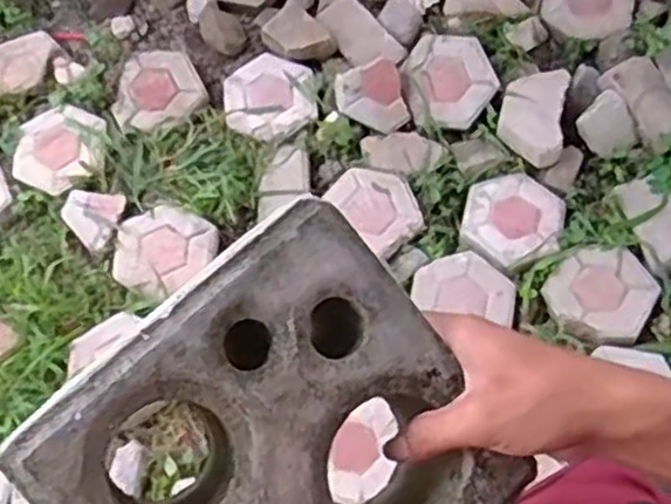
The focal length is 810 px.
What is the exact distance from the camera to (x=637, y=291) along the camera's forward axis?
1.556 m

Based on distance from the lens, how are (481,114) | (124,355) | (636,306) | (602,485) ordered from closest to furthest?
(124,355), (602,485), (636,306), (481,114)

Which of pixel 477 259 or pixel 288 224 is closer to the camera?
pixel 288 224

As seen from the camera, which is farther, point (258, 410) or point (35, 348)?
point (35, 348)

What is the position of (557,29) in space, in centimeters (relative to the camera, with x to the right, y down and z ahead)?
(48.9, -48.8, 177.6)

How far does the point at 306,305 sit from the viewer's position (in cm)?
40.7

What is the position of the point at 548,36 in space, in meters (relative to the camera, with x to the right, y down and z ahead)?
(0.468, -0.472, 1.774)

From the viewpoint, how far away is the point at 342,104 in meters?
1.705

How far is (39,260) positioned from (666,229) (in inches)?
49.07

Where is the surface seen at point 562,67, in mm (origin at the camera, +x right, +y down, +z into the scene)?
(496, -403, 1765)

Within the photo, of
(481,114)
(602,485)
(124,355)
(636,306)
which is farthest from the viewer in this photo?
(481,114)

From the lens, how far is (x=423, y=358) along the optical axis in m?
0.422

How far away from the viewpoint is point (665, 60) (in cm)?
168.9

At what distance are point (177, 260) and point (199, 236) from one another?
0.226ft

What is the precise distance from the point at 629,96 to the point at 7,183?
4.321ft

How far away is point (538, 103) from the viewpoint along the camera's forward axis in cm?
168.4

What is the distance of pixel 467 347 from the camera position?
426mm

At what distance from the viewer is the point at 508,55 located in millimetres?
1750

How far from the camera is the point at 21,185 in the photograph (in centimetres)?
170.8

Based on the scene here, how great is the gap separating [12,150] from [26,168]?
0.197 feet

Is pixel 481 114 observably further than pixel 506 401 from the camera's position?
Yes

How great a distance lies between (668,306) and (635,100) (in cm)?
44.1

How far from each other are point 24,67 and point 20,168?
0.255 m
